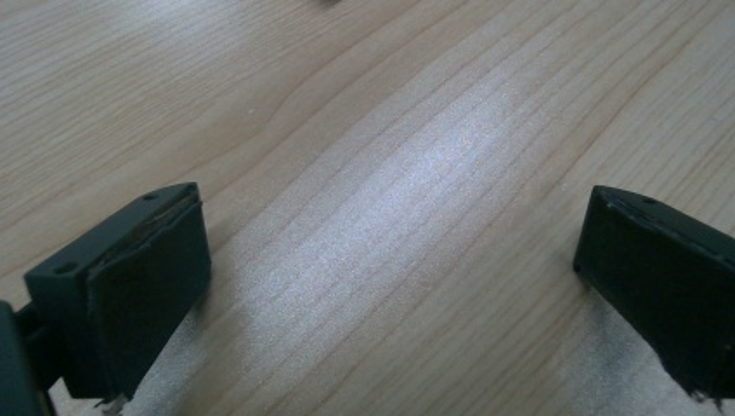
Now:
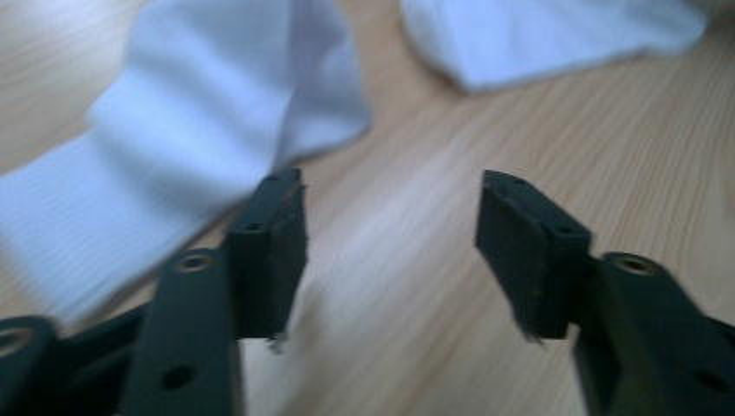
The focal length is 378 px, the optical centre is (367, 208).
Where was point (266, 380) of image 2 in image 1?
[512, 42]
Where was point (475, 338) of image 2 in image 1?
[711, 32]
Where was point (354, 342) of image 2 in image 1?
[589, 25]
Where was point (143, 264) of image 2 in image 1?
out of view
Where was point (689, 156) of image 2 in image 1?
out of view
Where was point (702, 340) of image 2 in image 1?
on the gripper
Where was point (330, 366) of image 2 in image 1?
[570, 39]
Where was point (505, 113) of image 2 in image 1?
out of view
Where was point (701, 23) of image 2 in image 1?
out of view
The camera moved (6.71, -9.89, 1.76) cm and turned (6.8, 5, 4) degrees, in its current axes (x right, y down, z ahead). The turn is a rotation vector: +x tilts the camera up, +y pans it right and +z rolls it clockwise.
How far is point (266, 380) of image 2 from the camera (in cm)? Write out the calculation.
In image 1: (512, 42)
Lens distortion: small
With the camera's turn undone = (512, 42) rotated by (-6.8, -5, -4) degrees = (460, 89)
Disparity in y = 89 − 380 = -291 px
Pixels from centre = 89 − 208 = -119 px
Depth = (focal length × move down − pixels from centre × move ahead) / disparity = (378 × (-9.89) − (-119) × 1.76) / (-291) = (-3738.42 − (-209.44)) / (-291) = -3528.98 / (-291) = 12.1 cm
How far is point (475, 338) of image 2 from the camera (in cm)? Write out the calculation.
In image 1: (711, 32)
Lens distortion: small
With the camera's turn undone = (711, 32) rotated by (-6.8, -5, -4) degrees = (631, 74)
Disparity in y = 74 − 338 = -264 px
Pixels from centre = 74 − 208 = -134 px
Depth = (focal length × move down − pixels from centre × move ahead) / disparity = (378 × (-9.89) − (-134) × 1.76) / (-264) = (-3738.42 − (-235.84)) / (-264) = -3502.58 / (-264) = 13.3 cm
